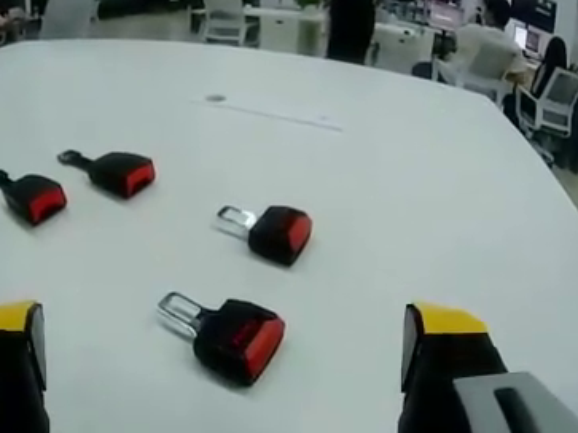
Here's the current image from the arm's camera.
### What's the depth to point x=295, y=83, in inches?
30.5 inches

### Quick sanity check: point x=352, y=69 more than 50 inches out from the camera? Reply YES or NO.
NO

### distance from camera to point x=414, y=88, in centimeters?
89.5 centimeters

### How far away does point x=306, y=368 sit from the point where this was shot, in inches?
8.5 inches

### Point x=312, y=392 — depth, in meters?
0.202 meters

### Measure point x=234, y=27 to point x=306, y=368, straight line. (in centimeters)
327.6 centimeters

